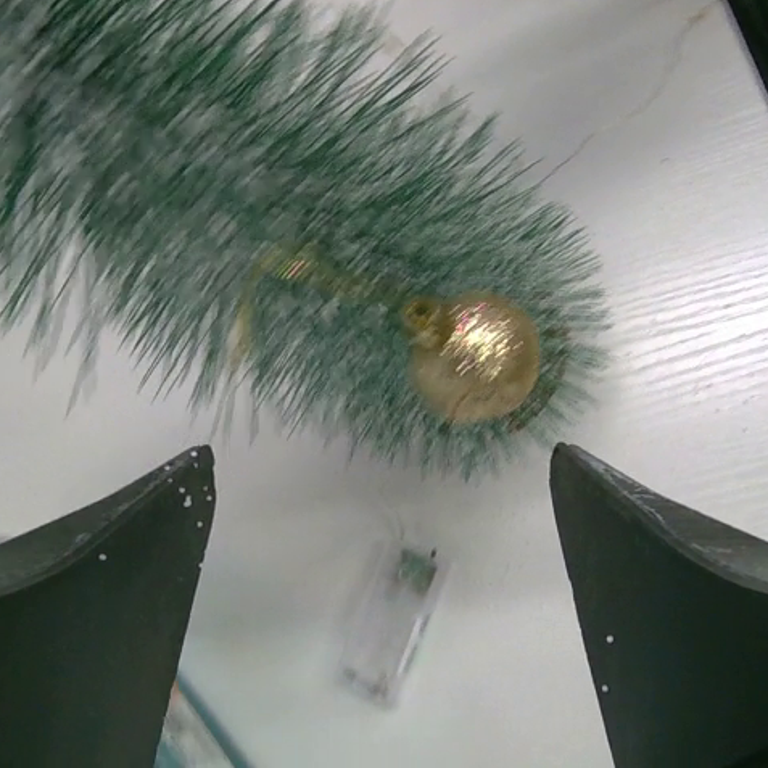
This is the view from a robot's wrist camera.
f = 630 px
If the gold glitter bauble stays put, must the gripper move to the right to align with it?
1. No
2. Yes
2
To bring the tree to the gold glitter bauble, is the motion to the right or to the left in the image?
1. left
2. right
2
Picture-wise, does getting the gold glitter bauble to the tree require moving it down or up?
1. up
2. down
1
